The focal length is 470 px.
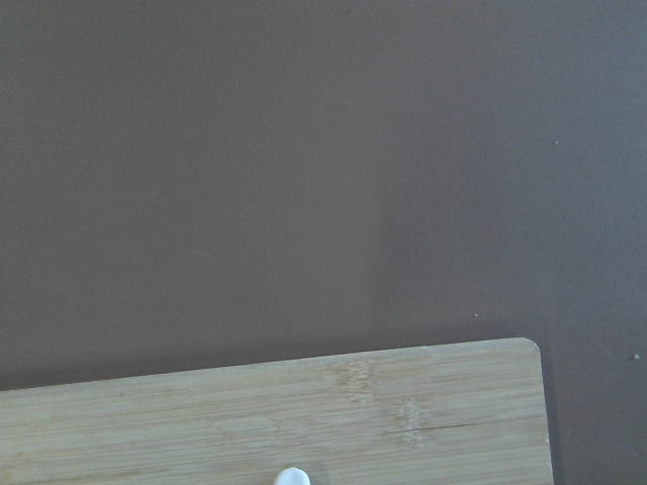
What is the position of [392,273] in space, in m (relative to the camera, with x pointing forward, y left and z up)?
(0.234, -0.034, -0.014)

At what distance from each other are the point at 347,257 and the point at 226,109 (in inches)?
3.73

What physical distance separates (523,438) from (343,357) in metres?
0.09

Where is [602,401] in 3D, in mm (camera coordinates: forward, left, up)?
(235, -139, -78)

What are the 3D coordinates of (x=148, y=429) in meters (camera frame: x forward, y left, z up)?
(0.211, 0.079, -0.083)

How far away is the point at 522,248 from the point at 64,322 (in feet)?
0.75

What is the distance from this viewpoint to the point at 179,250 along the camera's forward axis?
23.1 cm

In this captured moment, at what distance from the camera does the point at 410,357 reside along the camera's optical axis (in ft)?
0.71

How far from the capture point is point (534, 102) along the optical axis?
239 millimetres

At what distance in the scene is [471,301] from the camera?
234 millimetres

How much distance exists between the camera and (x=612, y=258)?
23.8 cm

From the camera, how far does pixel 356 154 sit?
0.23 meters

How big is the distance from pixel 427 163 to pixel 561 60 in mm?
88

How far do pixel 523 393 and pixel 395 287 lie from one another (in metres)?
0.08

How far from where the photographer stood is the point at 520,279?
0.24 m

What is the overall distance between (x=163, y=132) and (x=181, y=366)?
11.5 centimetres

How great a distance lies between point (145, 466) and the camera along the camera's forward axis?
0.687 feet

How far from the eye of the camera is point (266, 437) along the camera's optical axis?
0.696 ft
